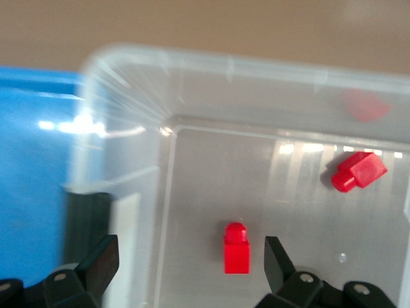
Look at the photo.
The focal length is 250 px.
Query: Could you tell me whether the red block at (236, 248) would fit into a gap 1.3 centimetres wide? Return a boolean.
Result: false
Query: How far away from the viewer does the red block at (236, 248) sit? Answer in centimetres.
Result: 30.3 centimetres
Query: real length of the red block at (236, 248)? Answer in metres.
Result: 0.061 metres
